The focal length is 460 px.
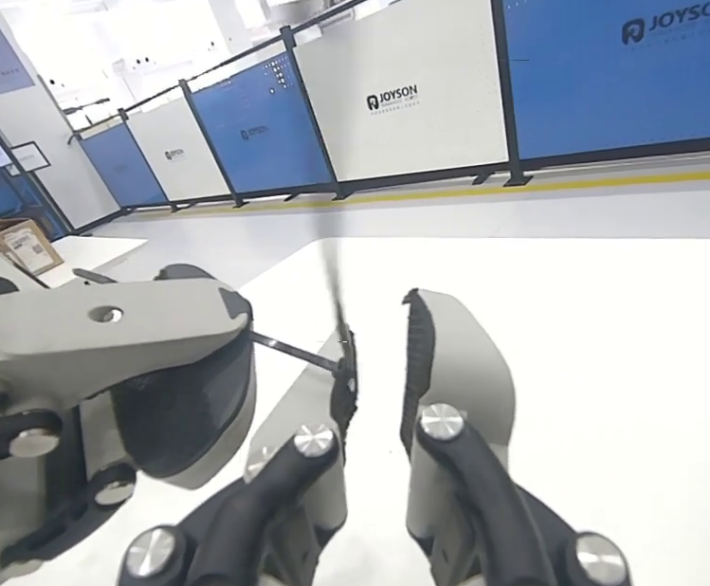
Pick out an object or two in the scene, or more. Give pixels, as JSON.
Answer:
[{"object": "zip tie", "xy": [297, 353]}]

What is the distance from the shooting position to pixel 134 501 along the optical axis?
304 mm

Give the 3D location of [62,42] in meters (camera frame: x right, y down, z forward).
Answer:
(-3.521, -3.028, 5.812)

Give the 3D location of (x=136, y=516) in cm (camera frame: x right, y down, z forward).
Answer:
(-14.8, 15.6, 29.1)

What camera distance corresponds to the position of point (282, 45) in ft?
9.528

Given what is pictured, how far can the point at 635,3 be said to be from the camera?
1.761 meters

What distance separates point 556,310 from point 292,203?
323.7 centimetres

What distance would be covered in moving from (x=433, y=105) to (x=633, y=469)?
2587 millimetres

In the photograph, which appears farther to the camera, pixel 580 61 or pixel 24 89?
pixel 24 89

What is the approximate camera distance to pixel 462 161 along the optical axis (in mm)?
2591

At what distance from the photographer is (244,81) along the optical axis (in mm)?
3250

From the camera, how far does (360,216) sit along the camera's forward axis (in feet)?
8.858

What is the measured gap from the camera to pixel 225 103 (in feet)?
11.416

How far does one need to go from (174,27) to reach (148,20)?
31.7 cm

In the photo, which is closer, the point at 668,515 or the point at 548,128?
the point at 668,515

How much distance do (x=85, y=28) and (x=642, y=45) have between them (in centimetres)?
651.9

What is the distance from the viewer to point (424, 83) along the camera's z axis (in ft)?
8.115

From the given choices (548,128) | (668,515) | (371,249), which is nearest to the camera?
(668,515)
